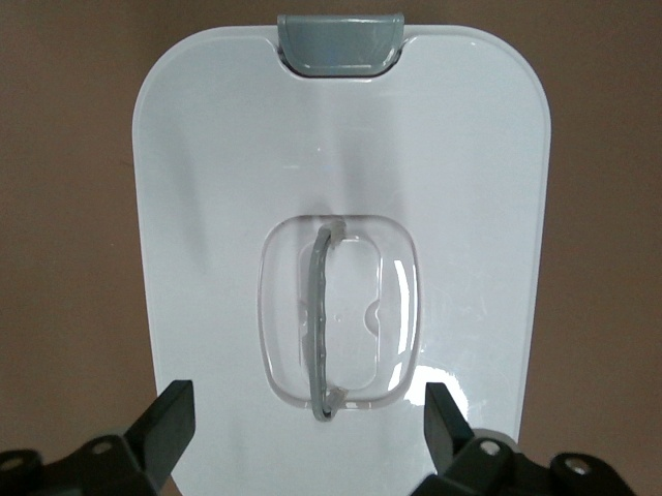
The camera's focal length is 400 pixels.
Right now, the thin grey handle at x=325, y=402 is 79 mm from the gripper tips.
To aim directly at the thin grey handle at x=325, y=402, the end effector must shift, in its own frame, down.
